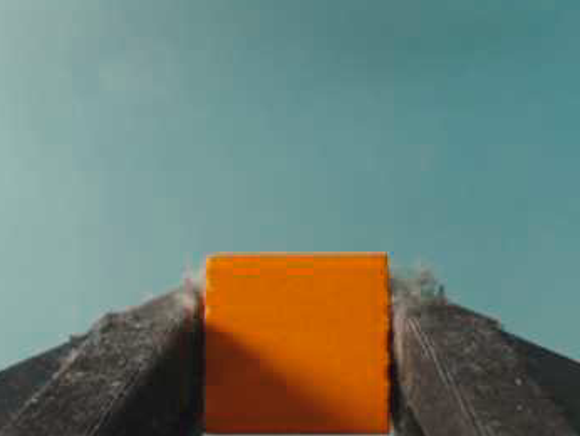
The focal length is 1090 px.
Q1. What is the distance between the camera and the block at (295, 344)? Roughly is fine.
A1. Approximately 14cm.

Q2. What is the distance between the camera and the point at (279, 128)? Roughly is fine.
A2. Approximately 36cm.

Q3. What is the distance between the camera and the point at (233, 14)? Roughly is fine.
A3. Approximately 37cm.

Q4. What is the distance between the camera and the point at (408, 148)? Roughly is fine.
A4. Approximately 36cm.

